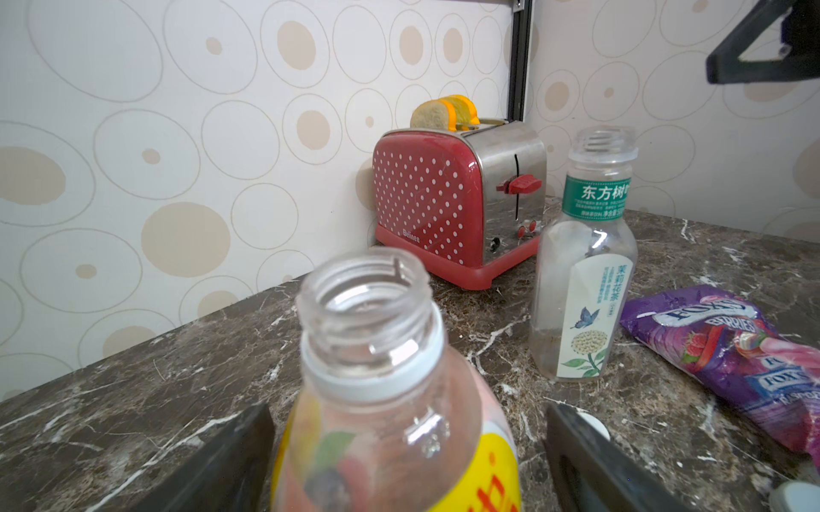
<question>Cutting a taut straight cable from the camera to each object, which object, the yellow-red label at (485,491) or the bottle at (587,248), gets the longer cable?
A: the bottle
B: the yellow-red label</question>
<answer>A: the bottle</answer>
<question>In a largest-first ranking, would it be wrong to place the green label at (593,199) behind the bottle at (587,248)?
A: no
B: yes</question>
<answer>A: no</answer>
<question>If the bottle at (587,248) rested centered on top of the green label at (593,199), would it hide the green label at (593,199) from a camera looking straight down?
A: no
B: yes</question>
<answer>B: yes</answer>
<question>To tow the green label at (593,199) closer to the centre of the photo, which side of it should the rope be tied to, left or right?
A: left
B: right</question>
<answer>A: left</answer>
